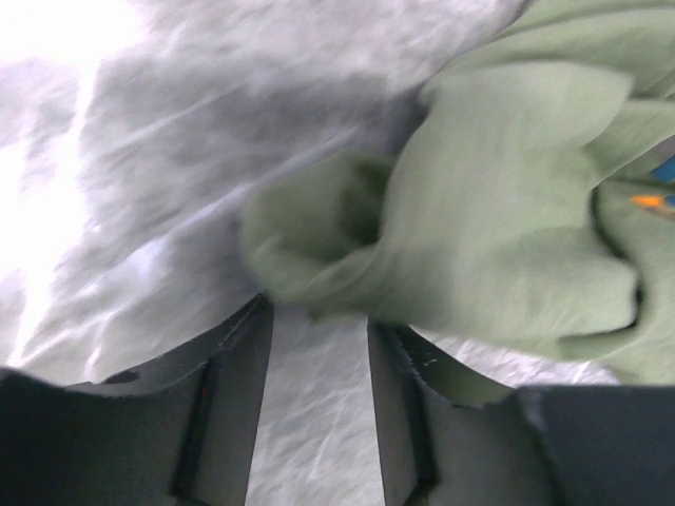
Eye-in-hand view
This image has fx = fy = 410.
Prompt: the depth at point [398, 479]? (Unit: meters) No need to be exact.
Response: about 0.08 m

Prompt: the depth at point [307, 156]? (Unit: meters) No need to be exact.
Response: about 0.14 m

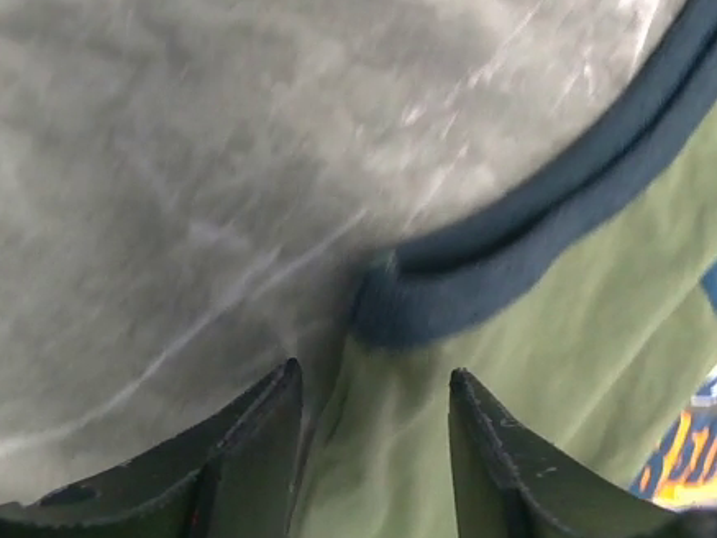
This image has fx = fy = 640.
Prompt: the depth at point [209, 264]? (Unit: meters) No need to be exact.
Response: about 0.14 m

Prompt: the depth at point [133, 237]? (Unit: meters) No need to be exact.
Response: about 0.13 m

